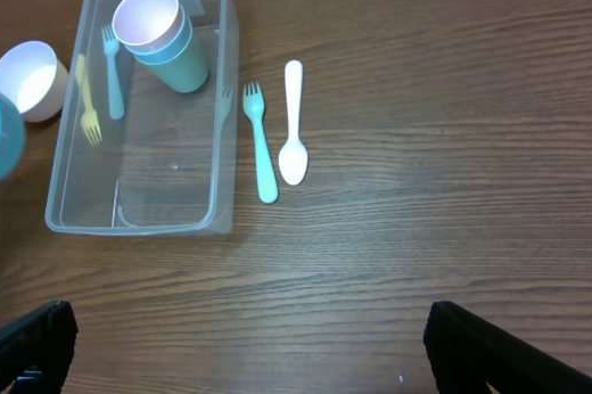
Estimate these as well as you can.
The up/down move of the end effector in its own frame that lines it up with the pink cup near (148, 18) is 7.2 centimeters up.
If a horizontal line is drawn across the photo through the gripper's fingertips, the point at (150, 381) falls below it.
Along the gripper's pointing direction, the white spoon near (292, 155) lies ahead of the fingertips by 33.1 centimeters.
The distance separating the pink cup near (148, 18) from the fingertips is 38.3 centimeters.
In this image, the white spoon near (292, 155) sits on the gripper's right.
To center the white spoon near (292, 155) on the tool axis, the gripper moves 5.2 centimeters to the right and 7.2 centimeters down.
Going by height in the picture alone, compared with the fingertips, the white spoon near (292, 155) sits higher.
